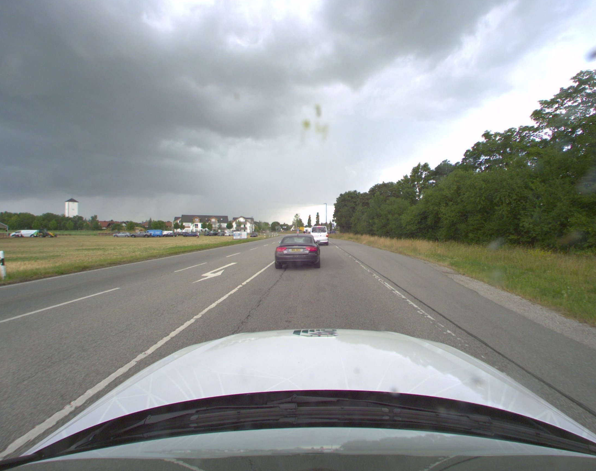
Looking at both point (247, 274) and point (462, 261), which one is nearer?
point (247, 274)

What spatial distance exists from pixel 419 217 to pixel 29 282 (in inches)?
1134

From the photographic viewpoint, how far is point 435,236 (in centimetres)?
2718

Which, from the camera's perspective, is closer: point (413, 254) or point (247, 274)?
point (247, 274)

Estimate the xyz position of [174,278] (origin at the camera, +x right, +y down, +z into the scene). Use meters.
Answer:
(-4.13, 1.42, 9.22)

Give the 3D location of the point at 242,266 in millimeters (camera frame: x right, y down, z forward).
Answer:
(-2412, 1337, 11875)

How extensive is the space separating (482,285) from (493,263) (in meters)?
5.74

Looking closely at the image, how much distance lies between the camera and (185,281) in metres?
8.58

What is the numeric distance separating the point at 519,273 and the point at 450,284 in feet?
9.56

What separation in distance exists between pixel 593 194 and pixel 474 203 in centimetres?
841

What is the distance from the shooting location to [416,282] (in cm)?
751

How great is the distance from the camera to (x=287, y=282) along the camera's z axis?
798 cm

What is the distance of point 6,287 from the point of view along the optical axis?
846 centimetres

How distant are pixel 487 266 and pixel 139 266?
1544cm

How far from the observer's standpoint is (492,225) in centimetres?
1740

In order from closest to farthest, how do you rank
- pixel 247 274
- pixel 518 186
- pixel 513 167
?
pixel 247 274 → pixel 518 186 → pixel 513 167

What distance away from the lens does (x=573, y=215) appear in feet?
39.4

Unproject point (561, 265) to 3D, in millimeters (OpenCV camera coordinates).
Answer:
(9597, 1090, 9234)

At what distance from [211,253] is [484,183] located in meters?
19.2

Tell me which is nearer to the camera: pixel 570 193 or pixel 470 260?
pixel 470 260

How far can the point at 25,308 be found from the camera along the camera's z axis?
19.4 feet

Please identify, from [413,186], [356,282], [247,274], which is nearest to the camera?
[356,282]

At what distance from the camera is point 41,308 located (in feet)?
19.3
